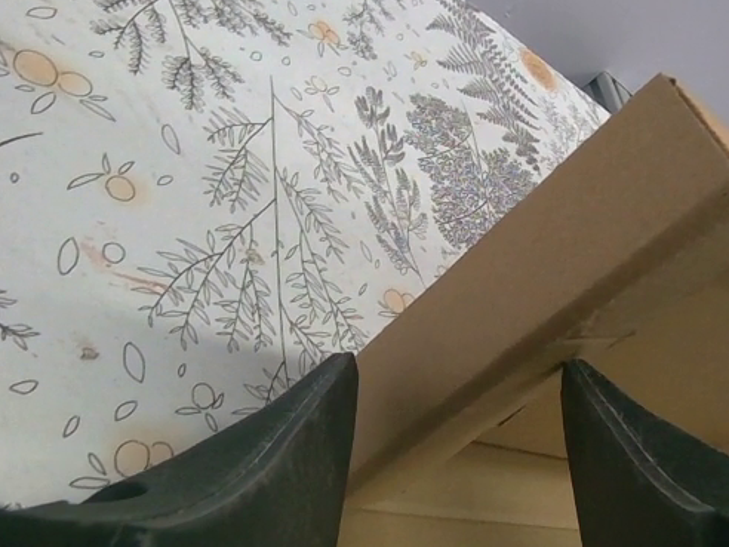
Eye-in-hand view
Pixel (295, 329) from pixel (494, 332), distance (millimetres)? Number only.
88
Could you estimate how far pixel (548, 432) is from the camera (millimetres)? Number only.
224
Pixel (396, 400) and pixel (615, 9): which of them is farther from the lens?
pixel (615, 9)
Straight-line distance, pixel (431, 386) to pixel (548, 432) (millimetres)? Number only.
102
